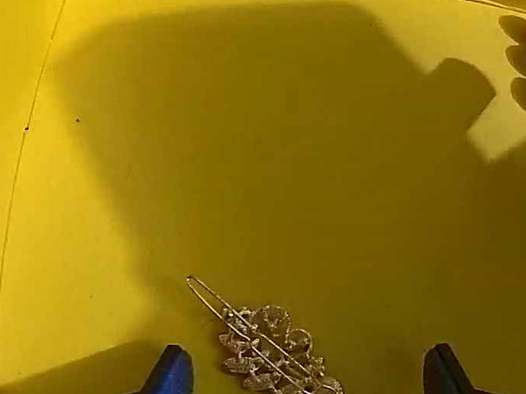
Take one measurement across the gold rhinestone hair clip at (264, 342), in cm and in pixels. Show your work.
Physical size ~ 2.4 cm
Edges: (238, 380), (286, 311)
Size in the image = sqrt((286 - 238)**2 + (380 - 311)**2) = 84 px
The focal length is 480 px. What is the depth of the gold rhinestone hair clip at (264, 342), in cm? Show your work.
Depth = focal length * physical size / size in the image = 480 * 2.4 / 84 = 13.7 cm
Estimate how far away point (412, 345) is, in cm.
13.3
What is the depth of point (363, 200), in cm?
14.5
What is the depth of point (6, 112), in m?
0.125
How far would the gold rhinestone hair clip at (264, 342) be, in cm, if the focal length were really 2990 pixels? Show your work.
Depth = focal length * physical size / size in the image = 2990 * 2.4 / 84 = 85.4 cm
